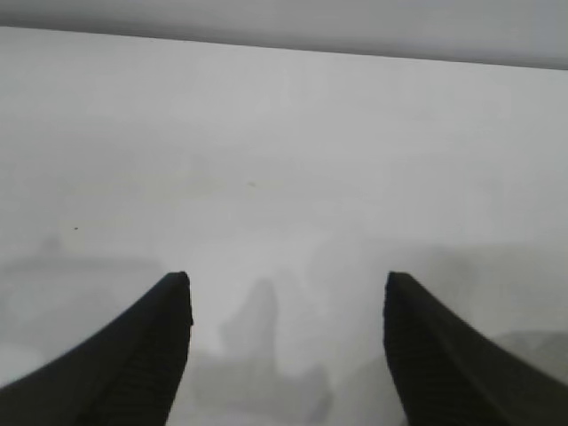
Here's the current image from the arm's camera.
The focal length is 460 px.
Could you estimate how far the point at x=256, y=223 is from the camera?
a. 0.54 m
b. 1.14 m
c. 0.12 m
d. 0.25 m

d

Depth of the point at x=524, y=66 from the viewer?
a. 1.04 m
b. 0.61 m
c. 0.36 m

c

How far back from the lens is the point at x=460, y=268?
a. 0.71 m
b. 0.28 m
c. 1.15 m
d. 0.44 m

b

Which is farther out, the point at x=485, y=272 or the point at x=203, y=236?
a. the point at x=203, y=236
b. the point at x=485, y=272

b

Give the 3D distance separating the point at x=295, y=262 and the point at x=15, y=138.
a. 0.26 m
b. 0.16 m
c. 0.09 m

b

Could you estimate how far the point at x=295, y=262 is from the camera?
a. 0.44 m
b. 0.78 m
c. 1.38 m
d. 0.25 m

d

